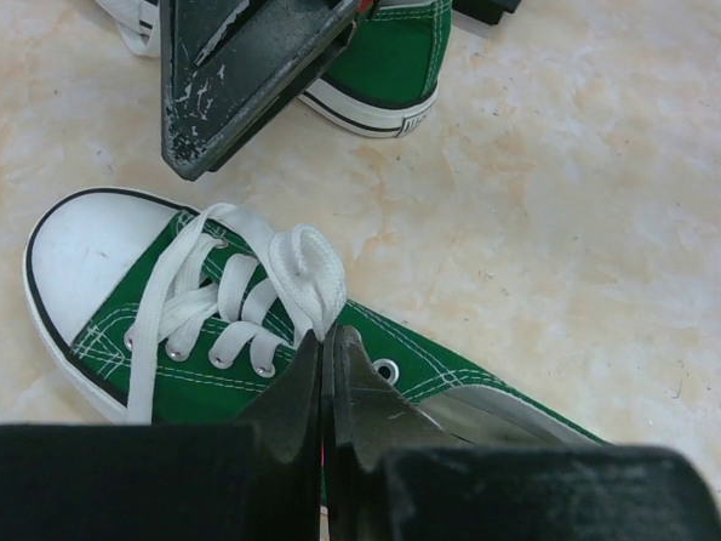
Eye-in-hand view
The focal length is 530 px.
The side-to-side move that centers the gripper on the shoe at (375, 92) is 2.2 centimeters right.
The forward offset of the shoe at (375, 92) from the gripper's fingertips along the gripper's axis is 17.1 centimeters.
